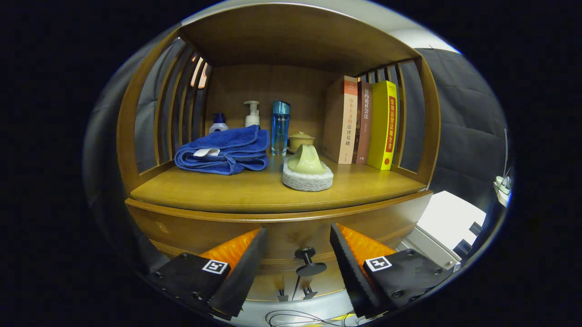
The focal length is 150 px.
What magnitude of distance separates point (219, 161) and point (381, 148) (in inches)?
15.09

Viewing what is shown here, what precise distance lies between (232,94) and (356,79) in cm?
39.8

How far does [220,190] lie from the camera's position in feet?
0.673

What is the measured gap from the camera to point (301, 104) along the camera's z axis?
1.576ft

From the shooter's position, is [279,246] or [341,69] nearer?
[279,246]

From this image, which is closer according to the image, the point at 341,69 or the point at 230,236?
the point at 230,236

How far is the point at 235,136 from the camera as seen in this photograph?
29.9 cm

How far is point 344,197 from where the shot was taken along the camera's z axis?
209mm

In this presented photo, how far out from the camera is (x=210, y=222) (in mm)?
139

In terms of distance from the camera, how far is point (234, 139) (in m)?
0.289

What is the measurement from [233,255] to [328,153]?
1.415 feet

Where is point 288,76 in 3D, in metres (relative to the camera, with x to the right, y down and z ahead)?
(-0.024, -0.379, 0.431)

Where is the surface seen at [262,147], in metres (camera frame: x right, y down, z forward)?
(-0.067, -0.052, 0.294)

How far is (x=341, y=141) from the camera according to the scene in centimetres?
37.4

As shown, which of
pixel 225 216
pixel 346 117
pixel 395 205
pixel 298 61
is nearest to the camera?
pixel 225 216

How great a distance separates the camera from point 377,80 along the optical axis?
0.345 m

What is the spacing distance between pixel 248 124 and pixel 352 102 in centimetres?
31.7

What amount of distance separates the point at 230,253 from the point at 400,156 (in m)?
0.416

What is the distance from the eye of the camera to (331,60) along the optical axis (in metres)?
0.363

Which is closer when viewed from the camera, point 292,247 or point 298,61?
point 292,247

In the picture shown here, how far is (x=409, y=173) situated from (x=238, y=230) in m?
0.381

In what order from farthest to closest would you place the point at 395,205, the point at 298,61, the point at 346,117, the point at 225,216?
the point at 298,61
the point at 346,117
the point at 395,205
the point at 225,216

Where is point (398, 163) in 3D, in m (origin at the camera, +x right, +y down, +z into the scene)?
(0.274, -0.019, 0.328)
